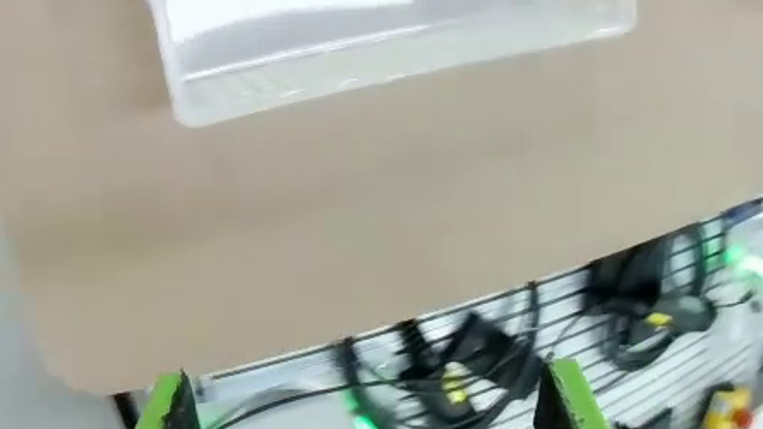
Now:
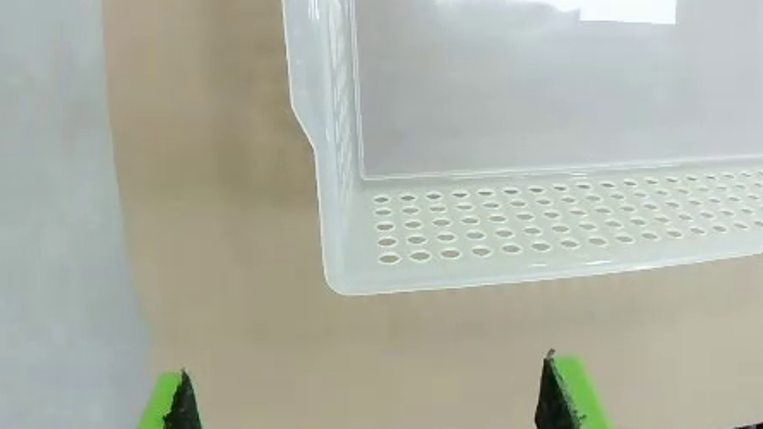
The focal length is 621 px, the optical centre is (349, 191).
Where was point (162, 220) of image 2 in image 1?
[28, 146]
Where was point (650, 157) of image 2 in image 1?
[412, 24]
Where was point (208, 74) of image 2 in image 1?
[56, 9]
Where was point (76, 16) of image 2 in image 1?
out of view
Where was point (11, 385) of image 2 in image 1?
out of view
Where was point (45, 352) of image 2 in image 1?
out of view
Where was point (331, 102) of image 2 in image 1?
out of view
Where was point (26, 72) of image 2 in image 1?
out of view
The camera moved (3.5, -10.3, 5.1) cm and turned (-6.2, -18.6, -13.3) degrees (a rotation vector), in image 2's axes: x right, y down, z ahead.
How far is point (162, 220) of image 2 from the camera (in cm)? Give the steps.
In image 1: (28, 146)
Lens distortion: too large to triangulate
Depth ~ 29.5 cm
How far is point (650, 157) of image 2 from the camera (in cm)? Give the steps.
In image 1: (412, 24)
Lens distortion: too large to triangulate
Depth ~ 28.7 cm
